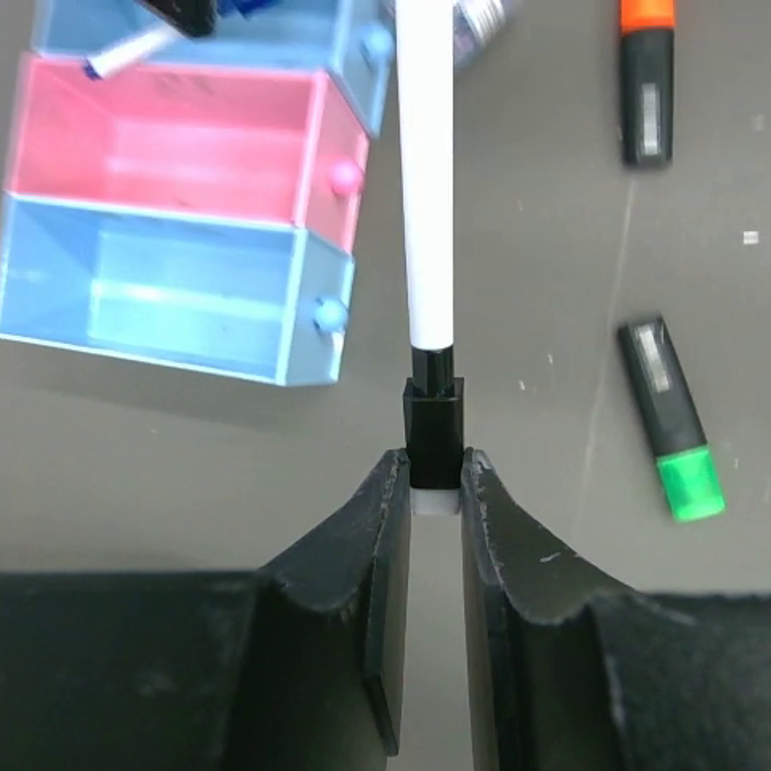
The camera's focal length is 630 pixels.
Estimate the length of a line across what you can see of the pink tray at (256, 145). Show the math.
Real size: about 18.4 cm
Opposite edges: (16, 108), (363, 165)
Size in the image = sqrt((363 - 16)^2 + (165 - 108)^2) = 352 px
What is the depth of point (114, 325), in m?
0.388
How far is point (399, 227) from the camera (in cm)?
36.3
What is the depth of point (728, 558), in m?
0.325
